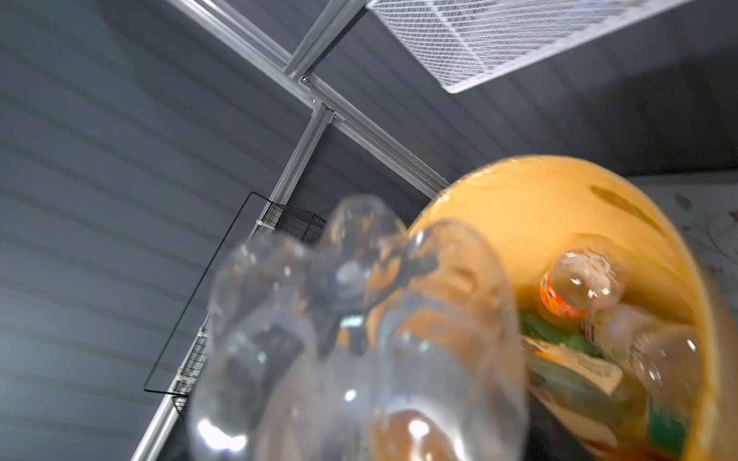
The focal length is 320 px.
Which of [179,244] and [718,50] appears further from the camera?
[179,244]

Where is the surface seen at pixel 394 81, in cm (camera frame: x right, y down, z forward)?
(4.5, -24.5, 54.6)

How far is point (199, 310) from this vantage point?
0.62m

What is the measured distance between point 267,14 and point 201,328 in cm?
54.2

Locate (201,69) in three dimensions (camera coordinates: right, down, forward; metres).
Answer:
(-0.306, -0.278, 0.588)

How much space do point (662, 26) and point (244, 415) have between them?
16.93 inches

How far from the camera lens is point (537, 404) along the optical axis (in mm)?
90

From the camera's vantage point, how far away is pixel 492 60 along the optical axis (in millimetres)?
238

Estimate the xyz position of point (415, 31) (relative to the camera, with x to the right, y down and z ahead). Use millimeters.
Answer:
(38, -153, 252)

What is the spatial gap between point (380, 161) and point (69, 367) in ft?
2.18

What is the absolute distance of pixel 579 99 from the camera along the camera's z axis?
1.308 ft

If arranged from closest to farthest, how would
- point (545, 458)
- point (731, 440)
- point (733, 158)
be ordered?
point (545, 458), point (731, 440), point (733, 158)

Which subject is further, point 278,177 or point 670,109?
point 278,177

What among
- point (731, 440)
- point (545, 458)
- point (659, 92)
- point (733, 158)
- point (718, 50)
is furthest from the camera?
point (733, 158)

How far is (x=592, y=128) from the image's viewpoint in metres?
0.43

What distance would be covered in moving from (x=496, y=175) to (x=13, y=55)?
2.280 feet

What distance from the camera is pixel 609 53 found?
0.33 m

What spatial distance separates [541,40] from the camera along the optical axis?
8.16 inches

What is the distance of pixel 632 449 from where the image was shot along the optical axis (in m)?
0.27

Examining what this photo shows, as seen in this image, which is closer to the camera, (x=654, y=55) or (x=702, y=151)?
(x=654, y=55)

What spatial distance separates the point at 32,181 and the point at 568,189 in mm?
718

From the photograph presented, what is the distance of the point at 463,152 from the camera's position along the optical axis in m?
0.66

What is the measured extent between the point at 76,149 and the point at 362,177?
50.3 cm
